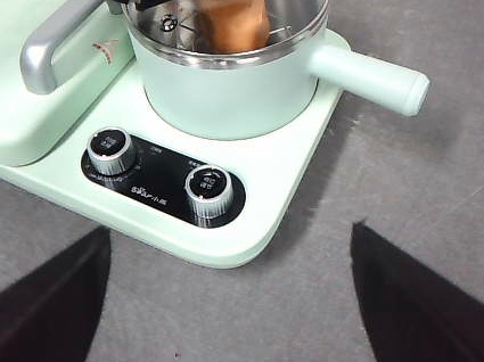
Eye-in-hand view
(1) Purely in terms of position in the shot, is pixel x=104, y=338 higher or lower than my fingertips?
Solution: In the shot, pixel x=104, y=338 appears lower than the fingertips.
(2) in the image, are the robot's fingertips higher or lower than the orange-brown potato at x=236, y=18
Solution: The robot's fingertips are lower in the image.
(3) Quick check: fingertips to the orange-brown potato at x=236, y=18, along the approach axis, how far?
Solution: Something like 0.278 metres.
